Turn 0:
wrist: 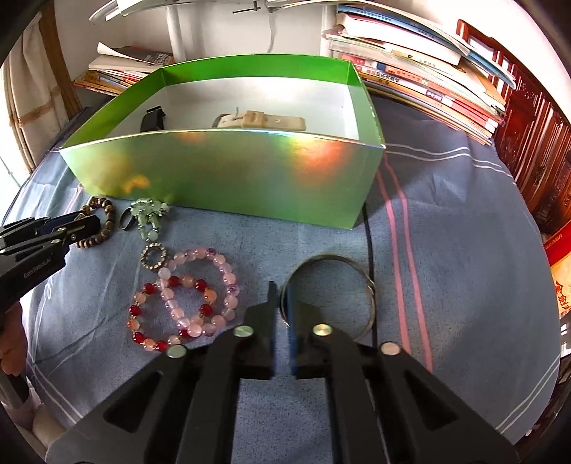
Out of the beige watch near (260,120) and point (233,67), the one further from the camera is point (233,67).
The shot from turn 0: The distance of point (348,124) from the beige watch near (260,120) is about 0.13 m.
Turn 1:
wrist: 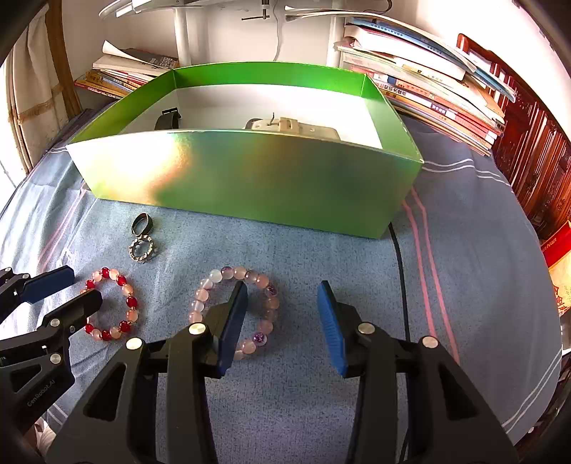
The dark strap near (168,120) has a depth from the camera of 0.18 m.
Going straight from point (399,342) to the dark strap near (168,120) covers 0.26 m.
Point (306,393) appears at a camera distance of 0.09 m.
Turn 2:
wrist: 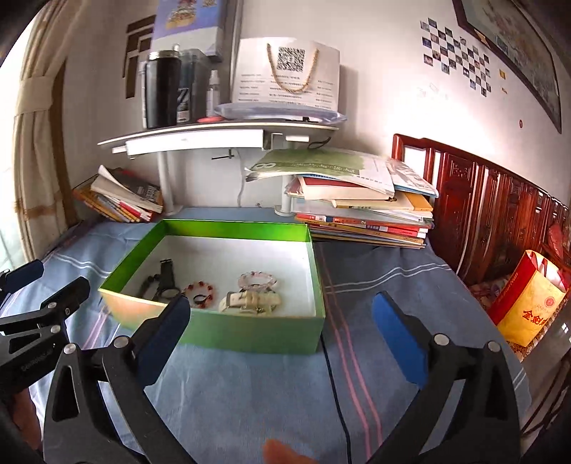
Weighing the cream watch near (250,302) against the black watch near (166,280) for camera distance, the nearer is the cream watch.
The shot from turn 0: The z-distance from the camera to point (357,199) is 0.12 m.
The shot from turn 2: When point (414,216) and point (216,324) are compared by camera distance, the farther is point (414,216).
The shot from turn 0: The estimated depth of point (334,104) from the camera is 0.25 m.
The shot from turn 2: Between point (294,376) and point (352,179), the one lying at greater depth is point (352,179).
